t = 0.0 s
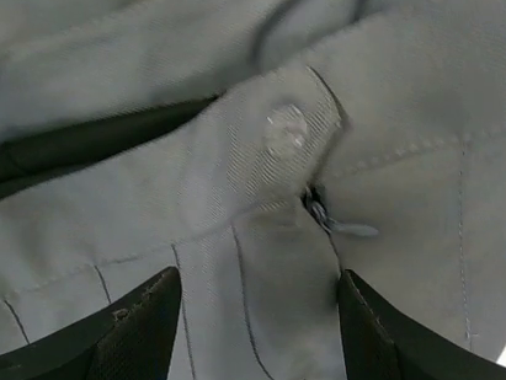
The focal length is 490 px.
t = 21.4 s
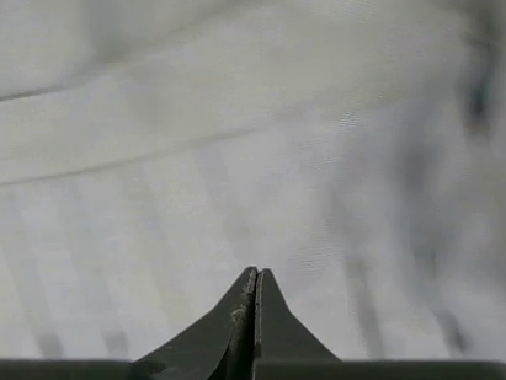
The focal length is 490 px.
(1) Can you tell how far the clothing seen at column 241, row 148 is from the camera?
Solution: 235 mm
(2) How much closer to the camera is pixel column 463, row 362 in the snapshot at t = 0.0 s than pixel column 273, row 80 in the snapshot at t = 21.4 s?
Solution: 143 mm
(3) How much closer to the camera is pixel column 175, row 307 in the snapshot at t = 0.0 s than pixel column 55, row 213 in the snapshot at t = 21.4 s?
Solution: 133 mm
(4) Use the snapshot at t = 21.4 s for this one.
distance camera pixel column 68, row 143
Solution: 254 mm
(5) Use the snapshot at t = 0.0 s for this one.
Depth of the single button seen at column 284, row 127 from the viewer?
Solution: 145 mm
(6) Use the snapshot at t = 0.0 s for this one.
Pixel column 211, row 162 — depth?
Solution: 167 mm
